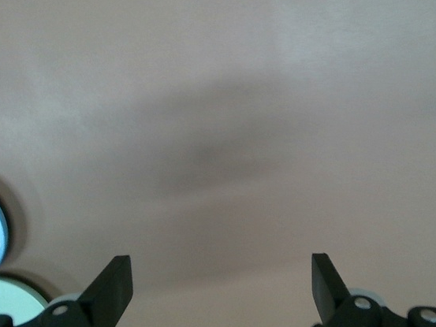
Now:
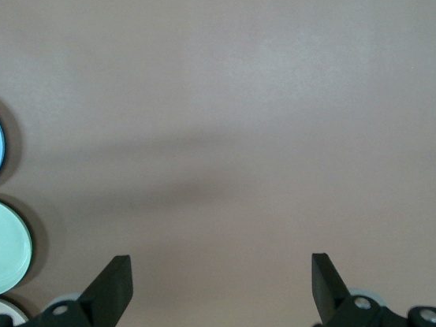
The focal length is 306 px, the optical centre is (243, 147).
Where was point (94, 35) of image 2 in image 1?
[74, 86]
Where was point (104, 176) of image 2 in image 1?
[118, 244]
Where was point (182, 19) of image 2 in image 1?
[174, 49]
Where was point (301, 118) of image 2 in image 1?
[347, 155]
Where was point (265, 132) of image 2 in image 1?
[300, 177]
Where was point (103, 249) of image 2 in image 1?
[132, 318]
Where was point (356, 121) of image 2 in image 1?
[424, 150]
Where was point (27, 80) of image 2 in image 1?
[14, 149]
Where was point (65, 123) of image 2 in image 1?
[65, 190]
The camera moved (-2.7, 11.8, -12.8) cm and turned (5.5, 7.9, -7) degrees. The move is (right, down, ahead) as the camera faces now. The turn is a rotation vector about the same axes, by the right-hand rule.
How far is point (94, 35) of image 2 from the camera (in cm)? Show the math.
Same point in image 1: (74, 86)
Lens distortion: small
Without the rotation = (74, 86) rotated by (-5.5, -7.9, 7) degrees = (26, 88)
Shift in x = 26 - 94 = -68 px
Pixels from centre = 26 - 243 = -217 px
Depth = (focal length * move right - pixels from centre * move ahead) / shift = (306 * (-2.7) - (-217) * (-12.8)) / (-68) = (-826.2 - 2777.6) / (-68) = -3603.8 / (-68) = 53.0 cm
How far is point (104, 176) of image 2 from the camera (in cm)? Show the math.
Same point in image 1: (118, 244)
Lens distortion: small
Without the rotation = (118, 244) rotated by (-5.5, -7.9, 7) degrees = (45, 265)
Shift in y = 265 - 176 = 89 px
Pixels from centre = 265 - 147 = 118 px
Depth = (focal length * move down - pixels from centre * move ahead) / shift = (306 * 11.8 - 118 * (-12.8)) / 89 = (3610.8 - (-1510.4)) / 89 = 5121.2 / 89 = 57.5 cm
